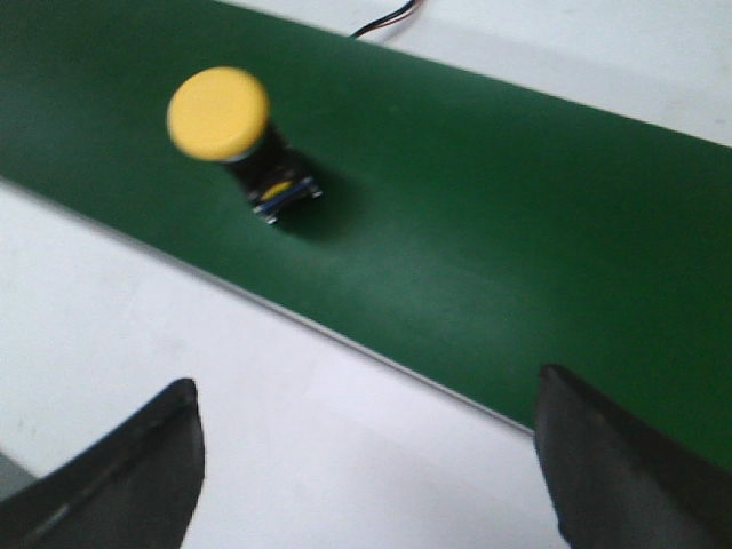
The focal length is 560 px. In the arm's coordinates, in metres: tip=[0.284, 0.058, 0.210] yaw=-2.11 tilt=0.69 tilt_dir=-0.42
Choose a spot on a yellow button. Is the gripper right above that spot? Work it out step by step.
Yellow button: at (220, 108)
Going straight down, the gripper lands at: (411, 437)
Offset right in the picture ≈ -0.058 m
Offset up in the picture ≈ 0.110 m
Picture right, in the arm's axes = (cos(yaw), sin(yaw)) = (cos(-2.11), sin(-2.11)) = (-0.513, -0.858)
Picture up, in the arm's axes = (-sin(yaw), cos(yaw)) = (0.858, -0.513)
Move = offset right × picture right + offset up × picture up = -0.058 × (-0.513, -0.858) + 0.110 × (0.858, -0.513) = (0.124, -0.007) m
Goal = tip + move = (0.284, 0.058) + (0.124, -0.007) = (0.408, 0.051) m
Distance to move = √(0.124² + (-0.007)²) = 0.124 m
Lined up (within 0.02 m)? 0.124 ≥ 0.02, so no
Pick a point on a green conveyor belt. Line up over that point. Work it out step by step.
Green conveyor belt: at (501, 229)
Going straight down, the gripper lands at: (411, 437)
Offset right in the picture ≈ 0.047 m
Offset up in the picture ≈ 0.087 m
Picture right, in the arm's axes = (cos(yaw), sin(yaw)) = (cos(-2.11), sin(-2.11)) = (-0.513, -0.858)
Picture up, in the arm's axes = (-sin(yaw), cos(yaw)) = (0.858, -0.513)
Move = offset right × picture right + offset up × picture up = 0.047 × (-0.513, -0.858) + 0.087 × (0.858, -0.513) = (0.051, -0.085) m
Goal = tip + move = (0.284, 0.058) + (0.051, -0.085) = (0.335, -0.027) m
Distance to move = √(0.051² + (-0.085)²) = 0.099 m
Already lined up (within 0.02 m)? 0.099 ≥ 0.02, so no
